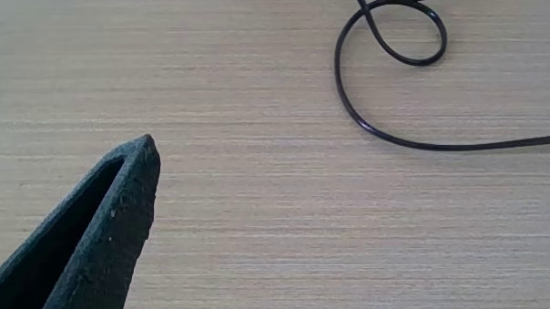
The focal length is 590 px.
Relative to the camera, point (x=157, y=269) sits at a depth of 310 millimeters.
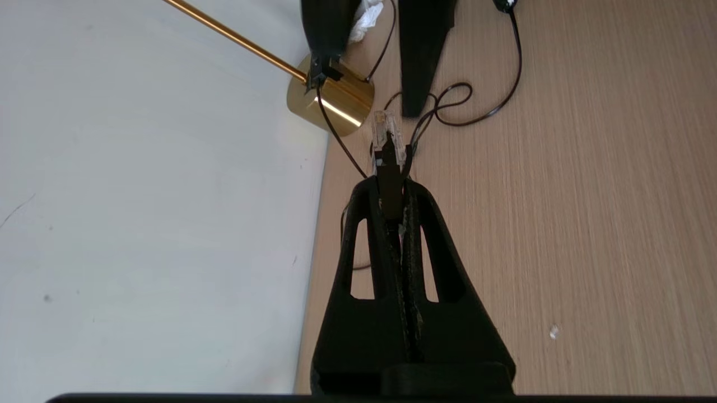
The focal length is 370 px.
Relative to the camera, point (x=672, y=301) sits at a depth of 281 millimeters.
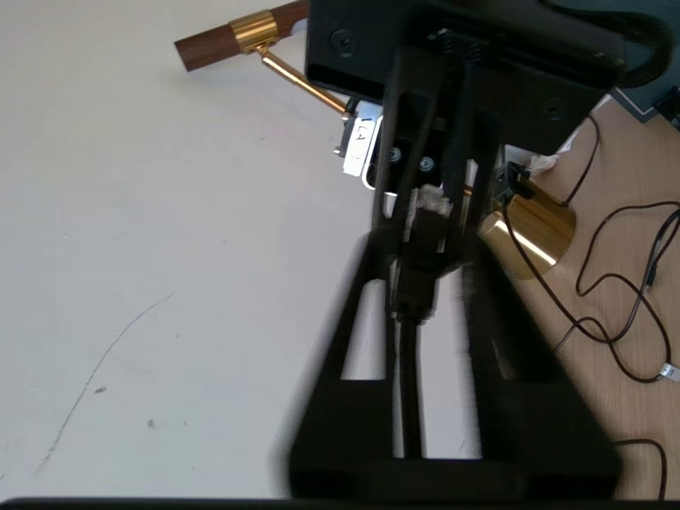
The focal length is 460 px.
Relative to the camera, point (x=673, y=394) sits at a depth of 345 millimeters.
